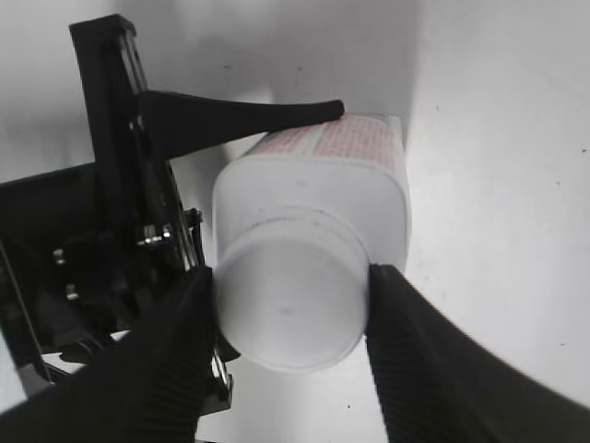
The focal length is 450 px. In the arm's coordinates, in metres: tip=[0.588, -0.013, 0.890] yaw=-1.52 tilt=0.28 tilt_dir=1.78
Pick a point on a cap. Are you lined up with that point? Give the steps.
Cap: pixel (290, 309)
Going straight down, the gripper lands at: (292, 299)
Gap right in the picture ≈ 0.004 m
Gap up in the picture ≈ 0.010 m (as if seen from straight overhead; perspective puts the point's pixel below the landing spot)
Picture right, in the arm's axes = (cos(yaw), sin(yaw)) = (cos(-1.52), sin(-1.52)) = (0.051, -0.999)
Picture up, in the arm's axes = (-sin(yaw), cos(yaw)) = (0.999, 0.051)
Move = gap right * picture right + gap up * picture up = 0.004 * (0.051, -0.999) + 0.010 * (0.999, 0.051) = (0.010, -0.003) m
New position = tip + move = (0.588, -0.013) + (0.010, -0.003) = (0.598, -0.016) m
Distance to move = sqrt(0.010^2 + (-0.003)^2) = 0.010 m
Lined up (within 0.02 m)? 0.010 < 0.02, so yes
